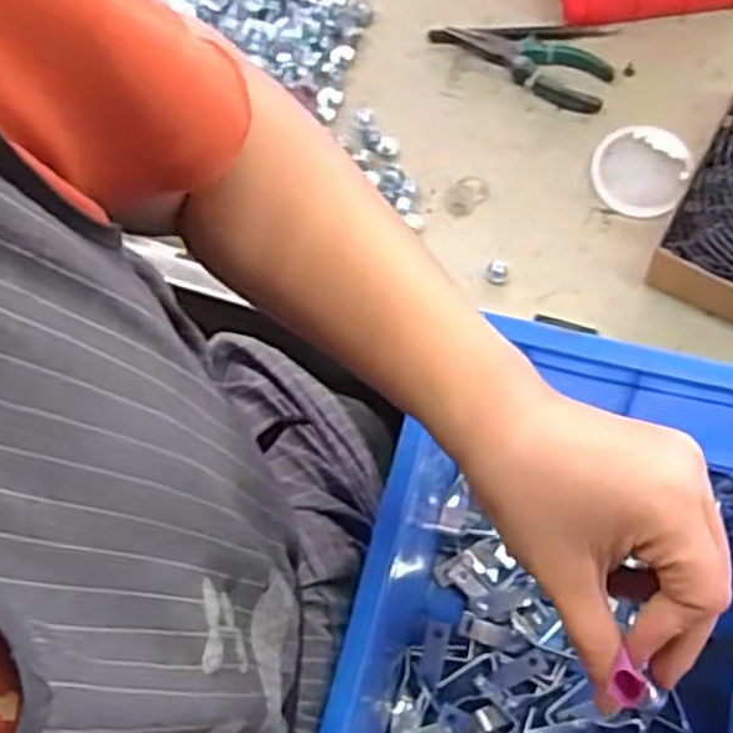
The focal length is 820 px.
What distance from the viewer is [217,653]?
292mm

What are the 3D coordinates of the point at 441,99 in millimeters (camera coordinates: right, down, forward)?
(77, -240, 813)

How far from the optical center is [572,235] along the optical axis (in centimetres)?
74.2

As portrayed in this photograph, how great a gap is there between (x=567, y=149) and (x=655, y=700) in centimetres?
50.0

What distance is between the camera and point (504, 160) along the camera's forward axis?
78.0 centimetres

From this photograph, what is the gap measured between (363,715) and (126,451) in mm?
326

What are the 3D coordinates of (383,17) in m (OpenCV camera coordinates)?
(0.026, -0.325, 0.864)

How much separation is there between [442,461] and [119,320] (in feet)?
1.05

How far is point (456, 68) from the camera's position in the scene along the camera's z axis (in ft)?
2.71

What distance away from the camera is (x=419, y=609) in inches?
21.46

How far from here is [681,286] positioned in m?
0.68

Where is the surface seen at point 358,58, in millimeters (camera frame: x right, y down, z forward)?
(2, -279, 842)

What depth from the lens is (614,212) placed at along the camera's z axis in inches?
29.17

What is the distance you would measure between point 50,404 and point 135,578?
0.194ft

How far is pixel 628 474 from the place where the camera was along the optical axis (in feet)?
0.85

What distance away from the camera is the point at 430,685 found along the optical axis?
0.51m

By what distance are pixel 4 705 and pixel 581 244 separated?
61.9cm
